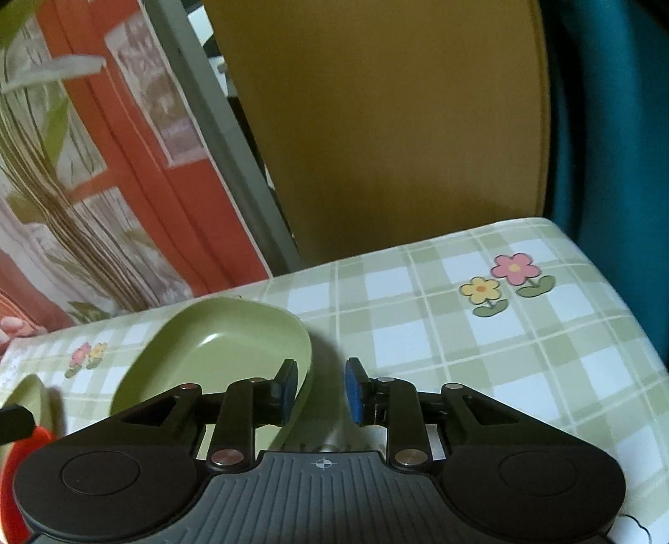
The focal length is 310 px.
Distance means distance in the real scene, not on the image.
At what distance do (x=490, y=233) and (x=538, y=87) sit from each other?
0.153m

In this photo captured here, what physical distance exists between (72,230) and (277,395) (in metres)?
0.364

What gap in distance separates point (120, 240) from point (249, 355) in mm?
224

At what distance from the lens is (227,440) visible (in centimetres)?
6.1

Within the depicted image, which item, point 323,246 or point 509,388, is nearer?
point 509,388

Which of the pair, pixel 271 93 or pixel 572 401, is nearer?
pixel 572 401

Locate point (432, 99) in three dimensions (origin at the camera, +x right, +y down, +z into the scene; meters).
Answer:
(0.100, -0.172, 0.231)

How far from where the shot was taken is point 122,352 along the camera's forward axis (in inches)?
11.26

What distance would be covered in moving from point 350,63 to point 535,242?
22.7 centimetres

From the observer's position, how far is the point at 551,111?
201 millimetres

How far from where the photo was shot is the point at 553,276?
0.196 metres

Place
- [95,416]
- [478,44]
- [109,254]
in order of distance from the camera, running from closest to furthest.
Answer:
[478,44] < [95,416] < [109,254]

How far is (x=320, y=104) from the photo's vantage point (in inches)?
10.02

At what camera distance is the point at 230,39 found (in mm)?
216

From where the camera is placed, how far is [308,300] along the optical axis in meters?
0.262

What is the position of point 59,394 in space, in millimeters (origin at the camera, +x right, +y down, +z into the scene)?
(-309, 122, 265)

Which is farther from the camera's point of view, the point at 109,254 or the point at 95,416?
the point at 109,254

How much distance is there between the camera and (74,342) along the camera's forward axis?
33.6 centimetres

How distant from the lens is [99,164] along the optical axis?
9.32 inches

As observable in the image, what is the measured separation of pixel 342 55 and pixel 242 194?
0.158m

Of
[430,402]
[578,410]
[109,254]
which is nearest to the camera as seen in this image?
[430,402]

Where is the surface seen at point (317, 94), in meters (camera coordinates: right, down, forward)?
(-0.002, -0.180, 0.248)

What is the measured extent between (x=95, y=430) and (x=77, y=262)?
390mm
